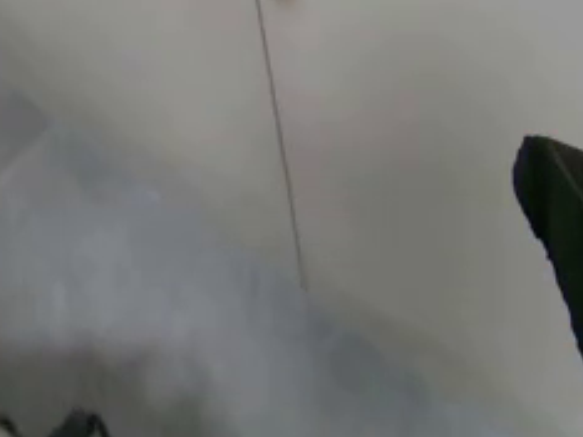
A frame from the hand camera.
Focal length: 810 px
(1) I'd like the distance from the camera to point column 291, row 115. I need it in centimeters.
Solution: 51.5 centimeters.
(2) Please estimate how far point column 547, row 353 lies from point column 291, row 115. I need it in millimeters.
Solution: Around 211 millimeters, point to point.
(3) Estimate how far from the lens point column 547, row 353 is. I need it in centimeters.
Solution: It's roughly 52.2 centimeters from the lens.
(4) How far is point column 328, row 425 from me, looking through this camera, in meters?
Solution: Around 0.827 meters.
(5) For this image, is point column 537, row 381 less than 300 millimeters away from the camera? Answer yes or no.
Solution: no
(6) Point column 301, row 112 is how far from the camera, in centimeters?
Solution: Close to 50.4 centimeters.
